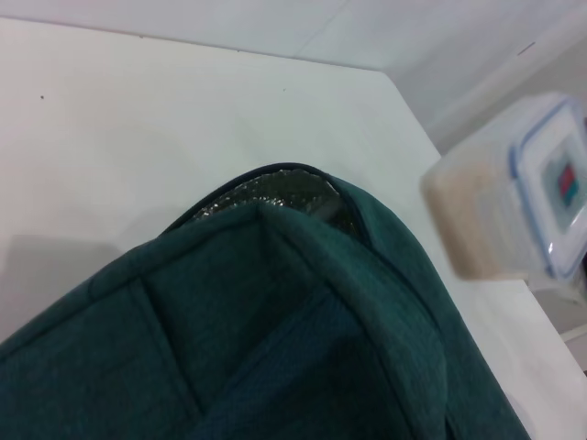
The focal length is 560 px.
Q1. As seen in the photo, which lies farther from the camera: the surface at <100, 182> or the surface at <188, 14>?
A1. The surface at <188, 14>, I'd say.

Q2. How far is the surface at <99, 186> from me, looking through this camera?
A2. It's about 0.377 meters away.

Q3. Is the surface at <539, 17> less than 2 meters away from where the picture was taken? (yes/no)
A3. yes

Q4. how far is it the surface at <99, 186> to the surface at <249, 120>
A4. About 0.207 meters.

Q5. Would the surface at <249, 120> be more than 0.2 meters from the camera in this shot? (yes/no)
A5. yes

